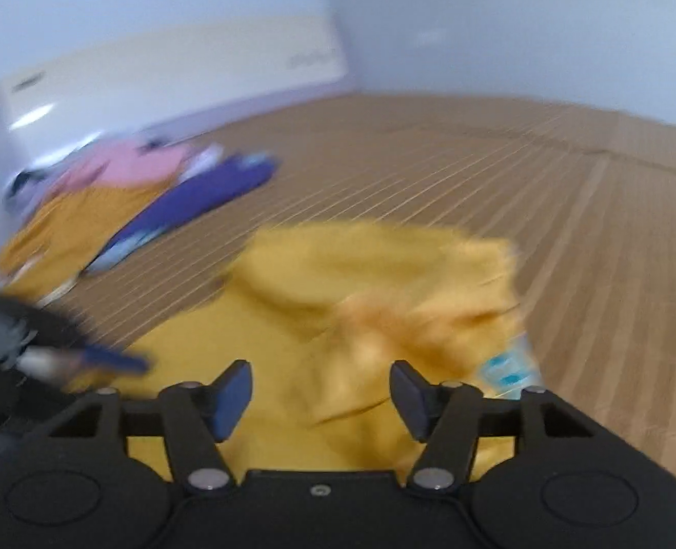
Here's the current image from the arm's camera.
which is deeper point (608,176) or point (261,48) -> point (261,48)
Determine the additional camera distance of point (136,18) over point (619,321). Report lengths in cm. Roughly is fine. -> 95
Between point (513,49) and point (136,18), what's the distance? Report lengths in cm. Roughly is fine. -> 161
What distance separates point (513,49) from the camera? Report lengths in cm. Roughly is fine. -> 133
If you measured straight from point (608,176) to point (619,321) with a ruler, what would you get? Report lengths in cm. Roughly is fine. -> 36
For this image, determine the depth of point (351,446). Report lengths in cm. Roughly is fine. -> 17
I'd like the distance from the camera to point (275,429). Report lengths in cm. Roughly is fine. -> 19
